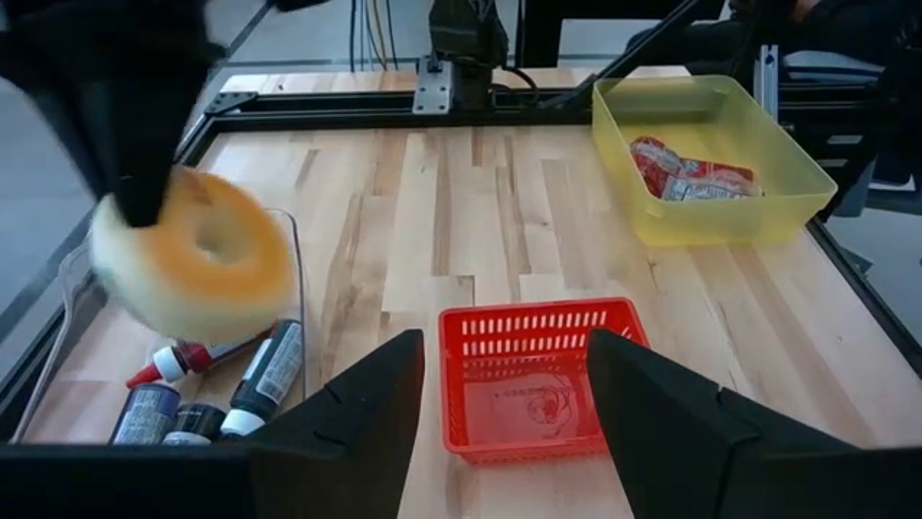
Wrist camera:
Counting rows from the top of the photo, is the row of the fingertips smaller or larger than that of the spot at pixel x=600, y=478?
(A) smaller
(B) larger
A

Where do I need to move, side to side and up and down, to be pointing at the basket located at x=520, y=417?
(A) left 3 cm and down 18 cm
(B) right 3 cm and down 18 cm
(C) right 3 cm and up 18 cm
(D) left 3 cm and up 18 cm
B

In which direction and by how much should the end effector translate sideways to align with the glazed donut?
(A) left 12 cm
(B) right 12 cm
A

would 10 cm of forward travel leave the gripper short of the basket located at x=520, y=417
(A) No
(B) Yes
B

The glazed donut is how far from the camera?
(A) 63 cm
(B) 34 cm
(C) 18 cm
C

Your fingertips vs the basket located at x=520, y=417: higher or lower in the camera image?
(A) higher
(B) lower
A

